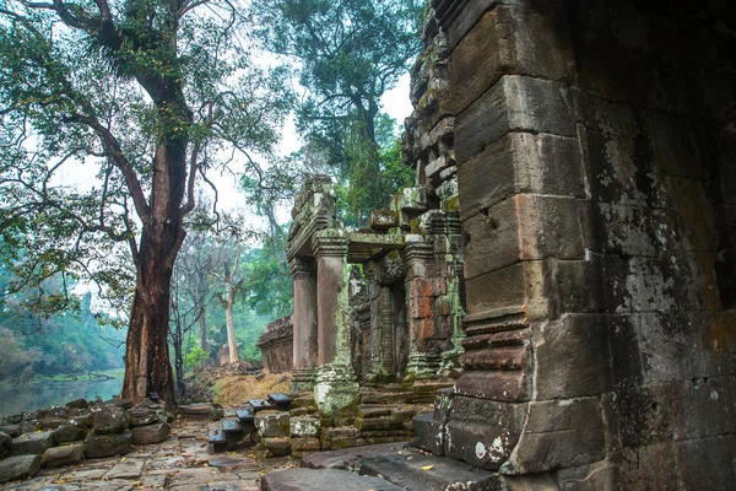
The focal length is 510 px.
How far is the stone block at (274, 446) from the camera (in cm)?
660.9
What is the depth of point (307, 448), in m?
6.43
